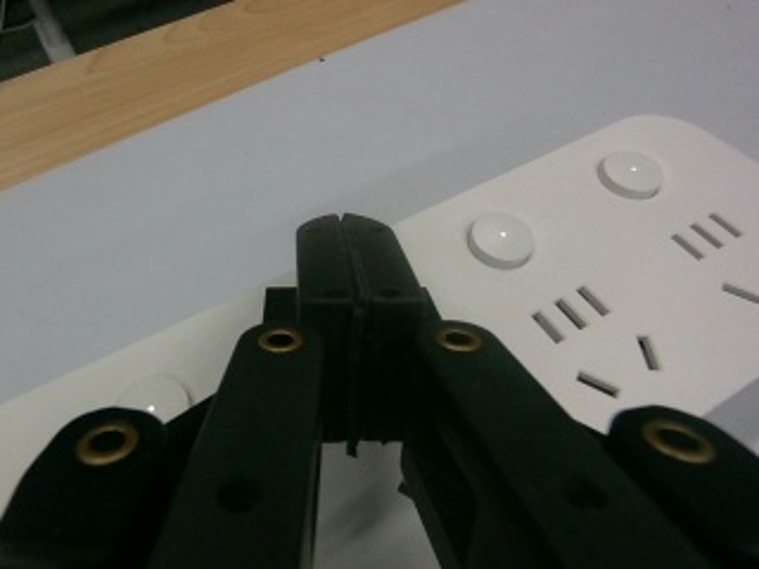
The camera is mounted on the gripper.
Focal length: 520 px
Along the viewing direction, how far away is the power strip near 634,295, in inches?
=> Around 4.4 in.
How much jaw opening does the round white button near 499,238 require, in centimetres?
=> Around 1.5 cm.
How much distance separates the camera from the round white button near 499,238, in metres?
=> Around 0.118 m.
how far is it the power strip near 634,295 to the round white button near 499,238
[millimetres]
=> Around 31 mm.
